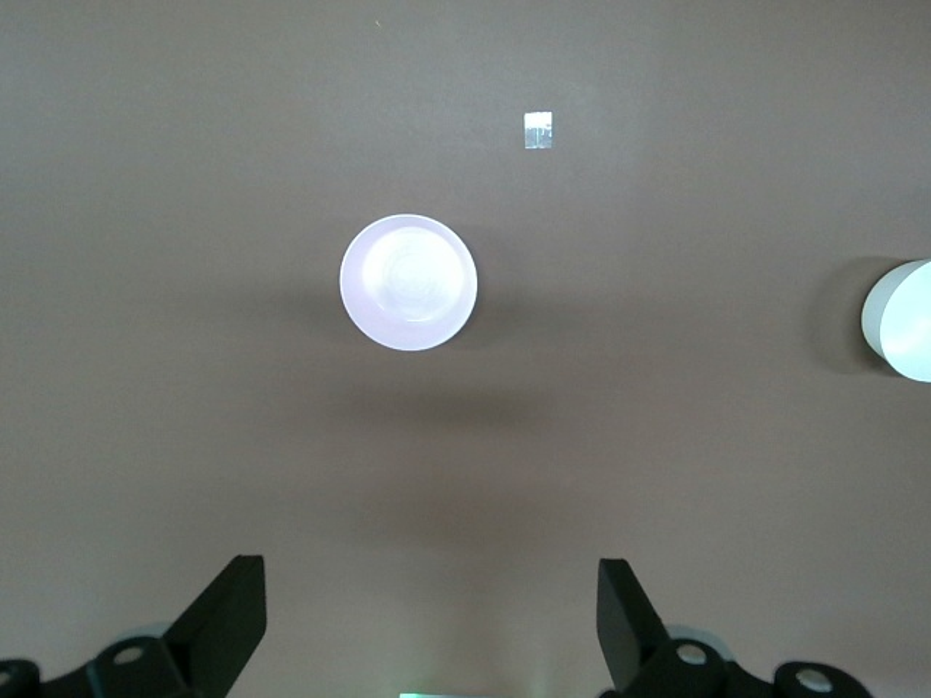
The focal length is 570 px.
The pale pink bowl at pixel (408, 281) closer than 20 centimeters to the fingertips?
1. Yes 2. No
2
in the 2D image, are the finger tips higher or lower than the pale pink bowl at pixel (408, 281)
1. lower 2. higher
1
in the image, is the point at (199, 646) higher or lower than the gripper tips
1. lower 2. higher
1
